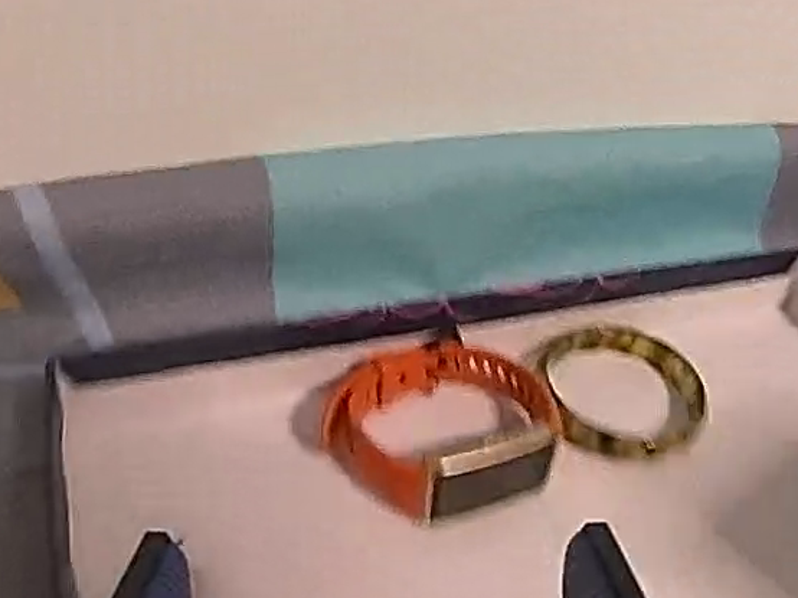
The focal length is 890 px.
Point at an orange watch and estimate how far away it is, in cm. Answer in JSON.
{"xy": [427, 487], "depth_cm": 24.4}
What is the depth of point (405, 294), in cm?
36.7
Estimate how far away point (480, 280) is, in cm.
37.6
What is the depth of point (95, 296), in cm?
32.8
